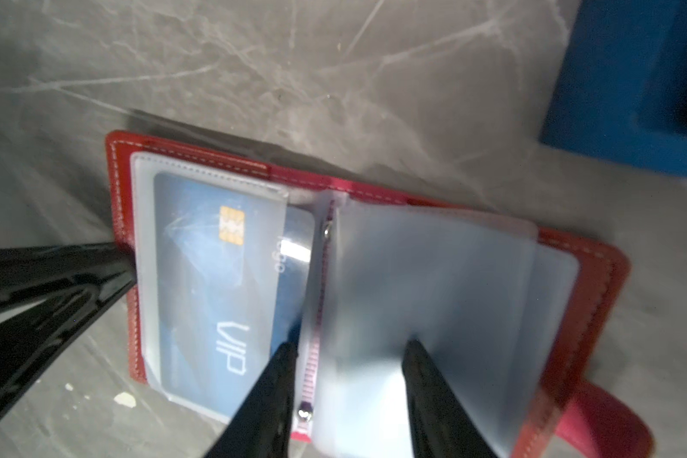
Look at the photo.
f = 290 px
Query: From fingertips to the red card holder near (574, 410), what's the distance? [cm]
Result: The gap is 7.1cm.
